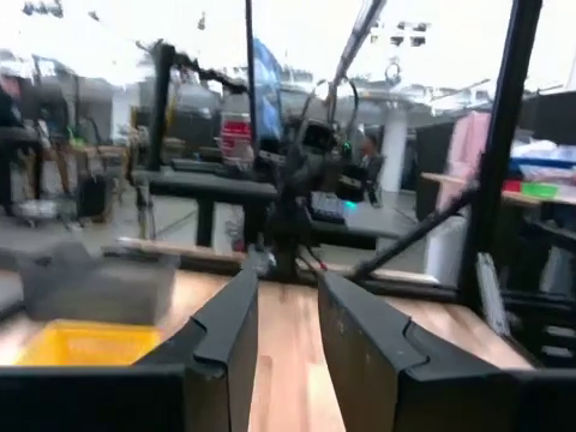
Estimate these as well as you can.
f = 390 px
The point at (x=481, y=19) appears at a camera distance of 4.69 metres.
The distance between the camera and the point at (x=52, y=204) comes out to 4.24 metres.
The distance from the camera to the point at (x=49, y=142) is 3.96 metres.
